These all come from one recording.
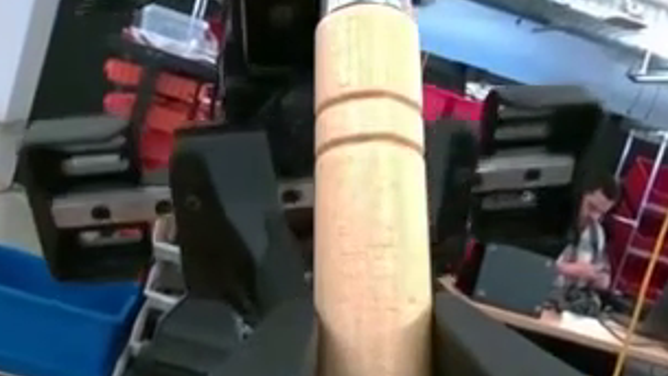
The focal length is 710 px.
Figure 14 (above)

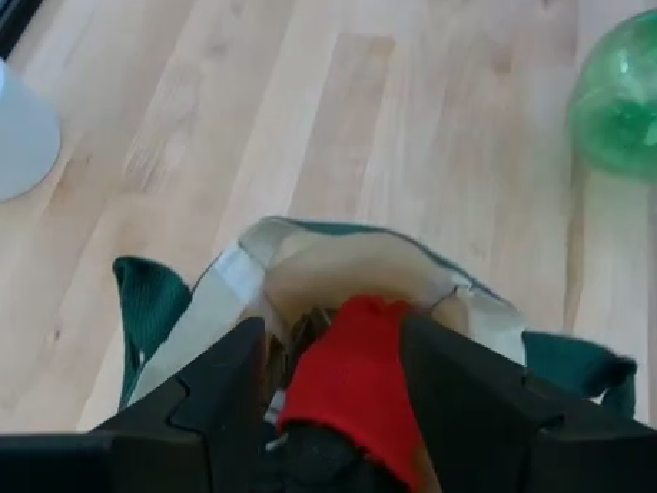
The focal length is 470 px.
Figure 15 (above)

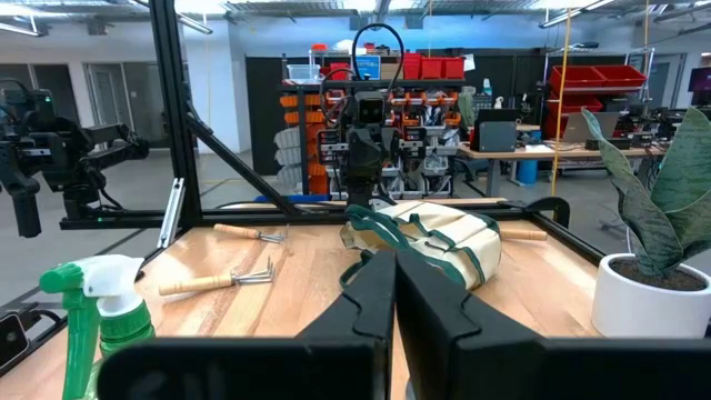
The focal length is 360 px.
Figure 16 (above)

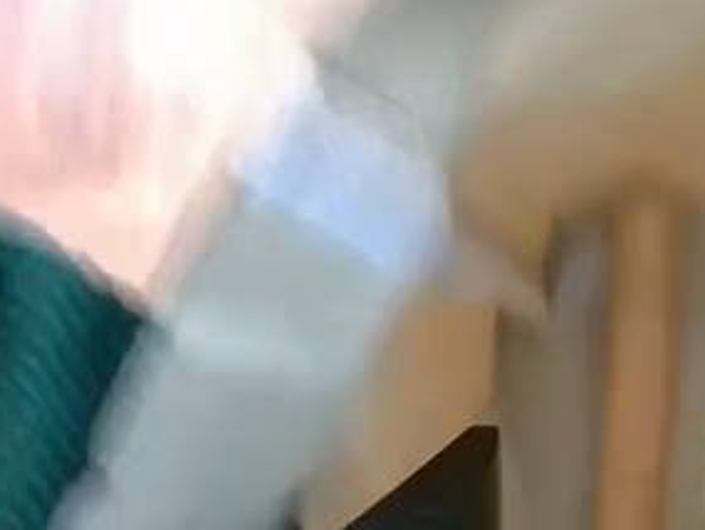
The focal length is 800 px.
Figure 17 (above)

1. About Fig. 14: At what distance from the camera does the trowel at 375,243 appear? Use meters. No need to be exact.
0.1
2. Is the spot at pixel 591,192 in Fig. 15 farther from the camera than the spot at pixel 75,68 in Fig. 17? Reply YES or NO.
YES
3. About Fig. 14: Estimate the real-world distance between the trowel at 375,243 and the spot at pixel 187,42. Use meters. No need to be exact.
2.7
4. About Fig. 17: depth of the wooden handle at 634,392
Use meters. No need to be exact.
0.2
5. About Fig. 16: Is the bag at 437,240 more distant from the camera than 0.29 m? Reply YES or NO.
YES
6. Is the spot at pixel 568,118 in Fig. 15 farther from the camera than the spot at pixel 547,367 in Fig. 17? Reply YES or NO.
YES
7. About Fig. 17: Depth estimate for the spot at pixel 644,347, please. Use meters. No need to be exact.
0.2
